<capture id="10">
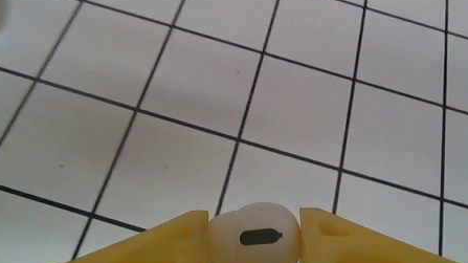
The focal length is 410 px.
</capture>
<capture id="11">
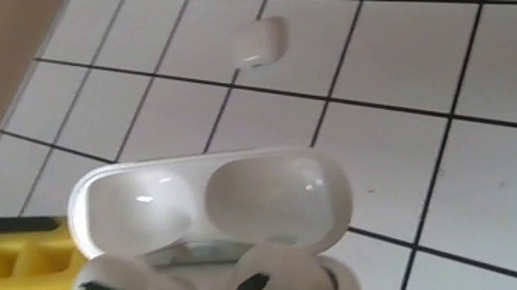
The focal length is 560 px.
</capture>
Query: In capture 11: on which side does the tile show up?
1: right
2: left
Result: 1
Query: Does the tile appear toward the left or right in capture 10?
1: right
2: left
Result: 2
